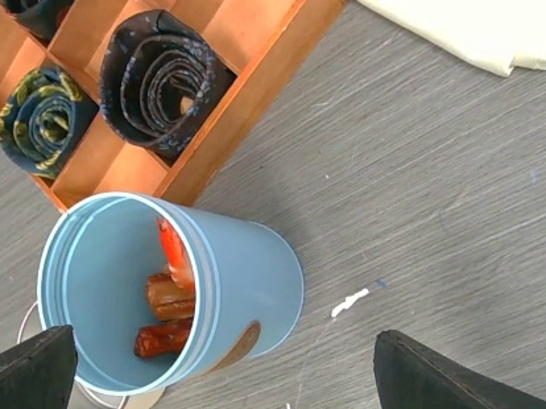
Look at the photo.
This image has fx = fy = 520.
### please estimate depth for the white cloth near (505,13)
A: 1068 mm
B: 573 mm
C: 307 mm
C

### Give the distance from the end effector fingertips to the light-blue cylinder near (103,251).
A: 127 mm
B: 88 mm
C: 265 mm
D: 183 mm
D

### For alignment with the white cloth near (505,13), would you move the gripper left or right?
A: right
B: left
A

